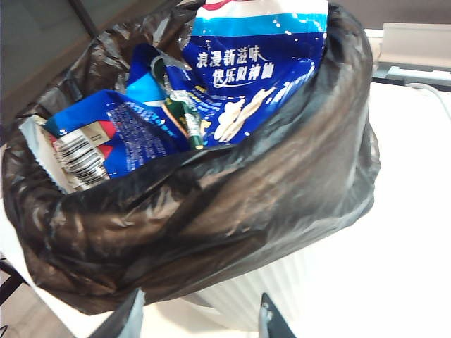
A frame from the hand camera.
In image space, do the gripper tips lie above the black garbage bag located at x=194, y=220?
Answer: No.
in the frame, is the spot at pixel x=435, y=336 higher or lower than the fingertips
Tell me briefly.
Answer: In the frame, the spot at pixel x=435, y=336 appears lower than the fingertips.
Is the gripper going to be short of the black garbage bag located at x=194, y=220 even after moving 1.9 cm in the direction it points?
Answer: yes
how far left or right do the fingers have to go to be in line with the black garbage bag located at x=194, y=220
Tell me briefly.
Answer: 0.6 cm left, more or less.
